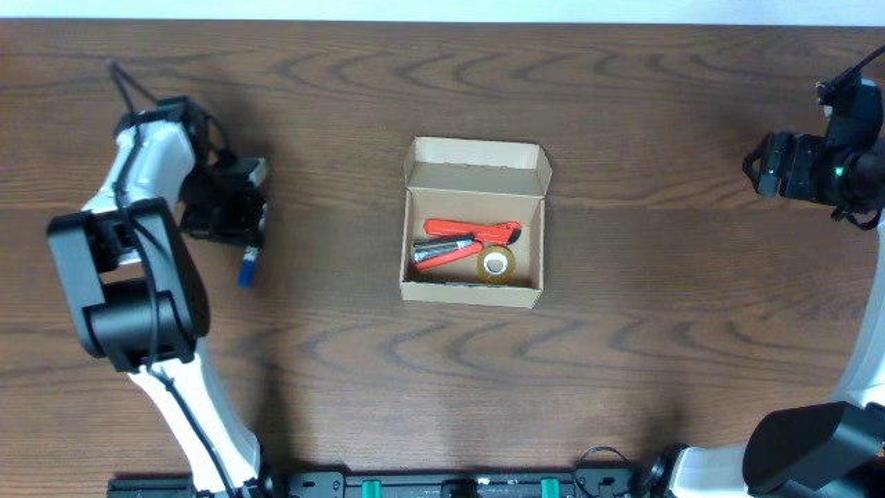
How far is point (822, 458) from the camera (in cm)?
41.9
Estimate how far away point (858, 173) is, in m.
0.574
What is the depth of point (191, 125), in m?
0.698
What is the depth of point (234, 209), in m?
0.827
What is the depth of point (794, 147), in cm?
63.5
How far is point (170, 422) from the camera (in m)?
0.592
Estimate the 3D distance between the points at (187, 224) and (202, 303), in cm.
31.4
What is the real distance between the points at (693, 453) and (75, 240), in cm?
62.5
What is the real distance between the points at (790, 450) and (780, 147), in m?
0.338
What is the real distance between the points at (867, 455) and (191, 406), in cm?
53.7
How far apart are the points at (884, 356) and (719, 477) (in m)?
0.218
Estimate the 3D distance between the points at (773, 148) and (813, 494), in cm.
35.1
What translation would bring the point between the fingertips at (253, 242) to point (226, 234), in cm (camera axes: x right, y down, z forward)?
-1.3, -1.0, -8.1
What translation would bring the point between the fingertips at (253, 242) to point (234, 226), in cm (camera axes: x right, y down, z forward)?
0.5, -2.1, -10.3
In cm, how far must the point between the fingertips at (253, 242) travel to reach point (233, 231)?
10.7
